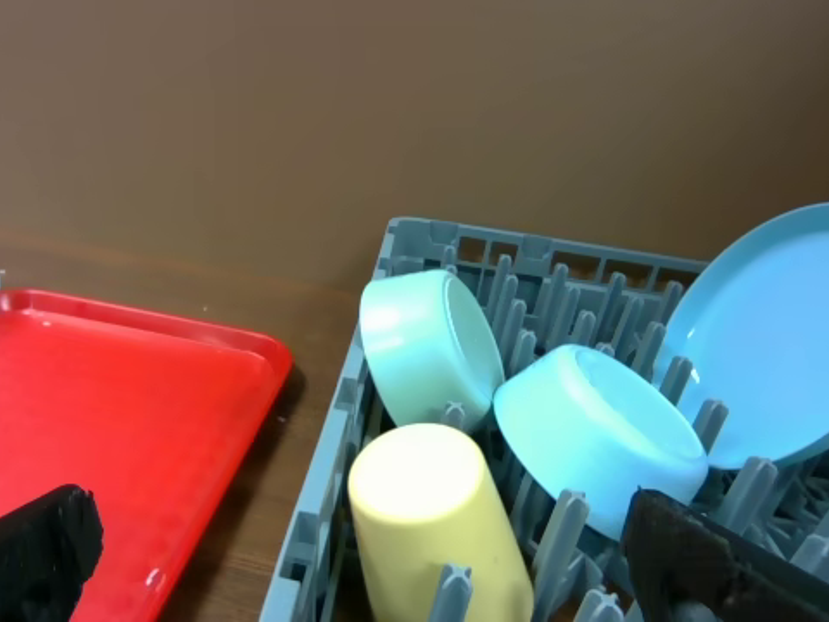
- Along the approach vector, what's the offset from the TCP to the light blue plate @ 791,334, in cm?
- I'd say 25.0 centimeters.
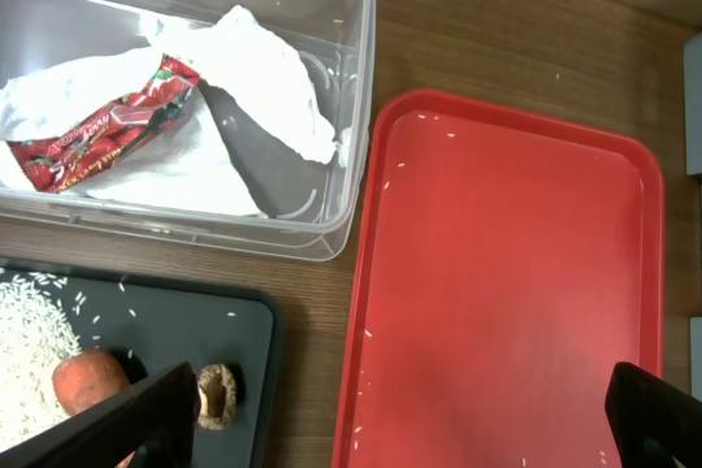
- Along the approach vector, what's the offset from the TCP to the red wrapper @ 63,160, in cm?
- I'd say 19.8 centimeters.
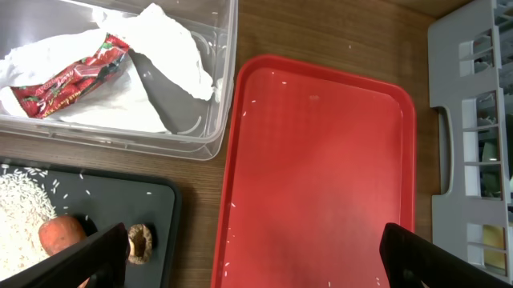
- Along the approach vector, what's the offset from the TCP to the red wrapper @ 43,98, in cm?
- I'd say 19.8 centimeters.
